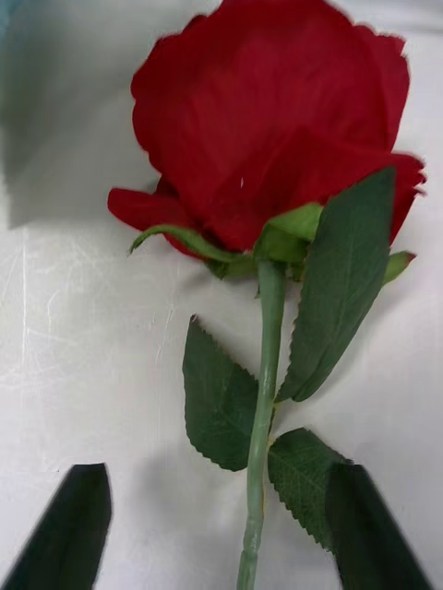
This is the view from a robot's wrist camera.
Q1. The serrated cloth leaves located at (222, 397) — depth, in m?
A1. approximately 0.118 meters

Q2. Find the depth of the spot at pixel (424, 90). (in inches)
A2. approximately 6.1 inches

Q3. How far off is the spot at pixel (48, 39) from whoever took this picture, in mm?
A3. approximately 148 millimeters

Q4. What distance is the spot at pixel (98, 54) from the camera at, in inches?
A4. approximately 5.8 inches

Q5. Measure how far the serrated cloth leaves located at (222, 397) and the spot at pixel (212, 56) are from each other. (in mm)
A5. approximately 96 millimeters

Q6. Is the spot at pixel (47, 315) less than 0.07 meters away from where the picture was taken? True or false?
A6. false

